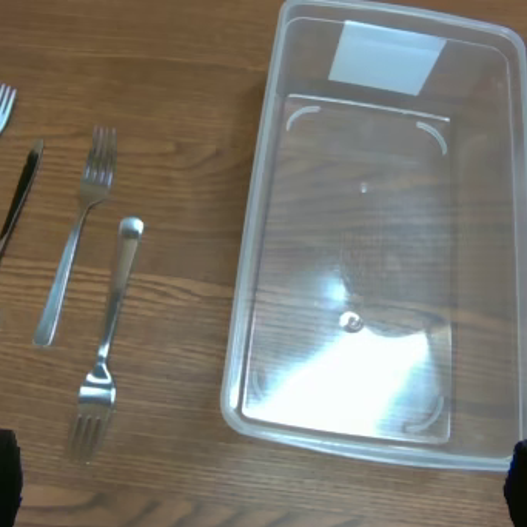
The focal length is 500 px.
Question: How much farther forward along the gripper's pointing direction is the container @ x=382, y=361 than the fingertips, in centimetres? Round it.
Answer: 25 cm

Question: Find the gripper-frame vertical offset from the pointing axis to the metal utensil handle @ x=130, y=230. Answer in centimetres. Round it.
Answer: down 7 cm

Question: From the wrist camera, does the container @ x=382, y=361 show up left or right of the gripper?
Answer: right

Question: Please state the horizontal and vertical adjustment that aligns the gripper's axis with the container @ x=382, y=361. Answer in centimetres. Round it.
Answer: right 9 cm, down 15 cm

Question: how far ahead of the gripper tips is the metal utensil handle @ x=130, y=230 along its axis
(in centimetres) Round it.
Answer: 31 cm

